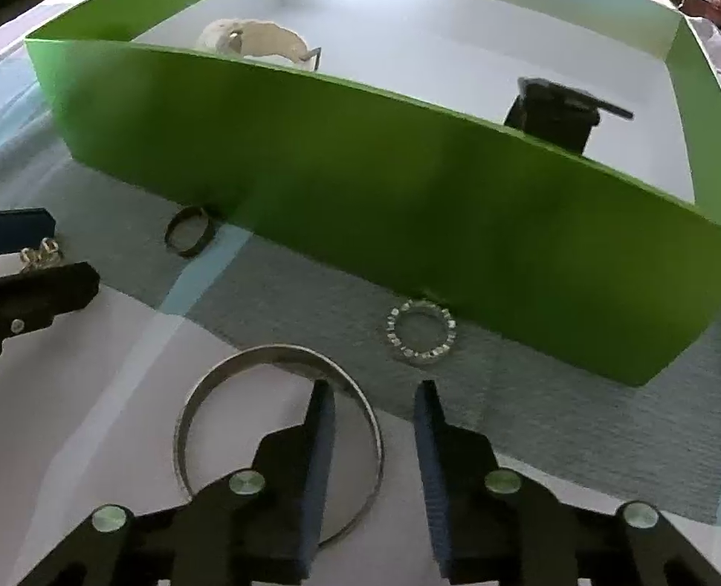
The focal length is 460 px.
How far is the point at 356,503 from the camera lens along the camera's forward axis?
0.115 meters

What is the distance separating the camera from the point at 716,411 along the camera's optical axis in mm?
126

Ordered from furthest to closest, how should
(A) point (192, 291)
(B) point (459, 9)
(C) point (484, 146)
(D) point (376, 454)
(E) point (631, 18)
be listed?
(B) point (459, 9)
(E) point (631, 18)
(A) point (192, 291)
(D) point (376, 454)
(C) point (484, 146)

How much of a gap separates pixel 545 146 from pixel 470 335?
0.073m

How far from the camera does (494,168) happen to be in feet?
0.317

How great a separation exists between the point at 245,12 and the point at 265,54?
0.257 feet

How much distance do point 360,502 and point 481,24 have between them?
0.884 feet

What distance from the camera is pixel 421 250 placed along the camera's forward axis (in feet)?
0.428

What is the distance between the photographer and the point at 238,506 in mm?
72

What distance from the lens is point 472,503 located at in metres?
0.075

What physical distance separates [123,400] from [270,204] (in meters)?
0.080

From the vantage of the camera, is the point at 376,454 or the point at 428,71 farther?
the point at 428,71

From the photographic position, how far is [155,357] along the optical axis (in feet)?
0.452

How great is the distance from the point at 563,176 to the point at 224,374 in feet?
0.357

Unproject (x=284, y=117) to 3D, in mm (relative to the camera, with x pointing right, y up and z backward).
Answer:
(-20, 46, -114)

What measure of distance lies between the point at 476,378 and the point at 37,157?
241mm

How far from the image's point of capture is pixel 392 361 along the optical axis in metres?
0.140

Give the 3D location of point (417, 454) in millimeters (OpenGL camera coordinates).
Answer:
(16, -45, -123)

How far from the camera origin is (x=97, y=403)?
12.7 cm

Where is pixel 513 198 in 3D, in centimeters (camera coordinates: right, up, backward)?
(3.5, 2.2, -10.1)

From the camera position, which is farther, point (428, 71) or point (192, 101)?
point (428, 71)

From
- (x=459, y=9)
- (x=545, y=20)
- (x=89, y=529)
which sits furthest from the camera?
(x=459, y=9)

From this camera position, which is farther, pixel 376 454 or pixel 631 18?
pixel 631 18
